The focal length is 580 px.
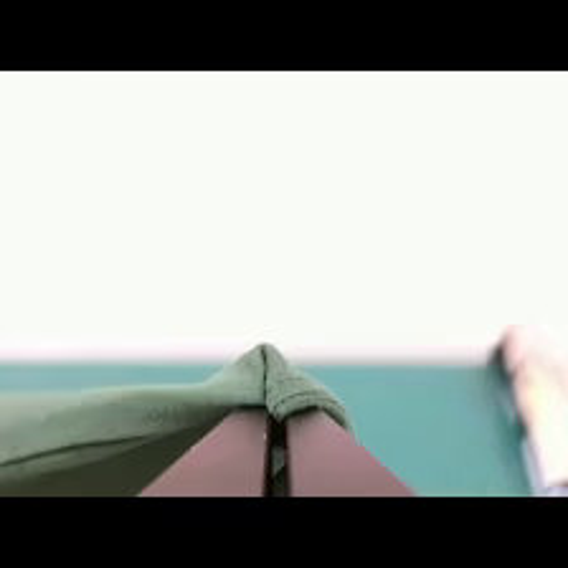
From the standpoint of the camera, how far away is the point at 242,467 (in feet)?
0.38

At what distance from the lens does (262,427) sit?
0.14 metres

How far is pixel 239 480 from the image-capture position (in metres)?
0.11

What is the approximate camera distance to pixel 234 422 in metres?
0.14

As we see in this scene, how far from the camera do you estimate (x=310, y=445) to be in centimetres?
12.6

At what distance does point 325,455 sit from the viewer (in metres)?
0.12

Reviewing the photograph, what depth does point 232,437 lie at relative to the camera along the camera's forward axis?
0.432 ft

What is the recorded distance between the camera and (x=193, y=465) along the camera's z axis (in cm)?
11.7
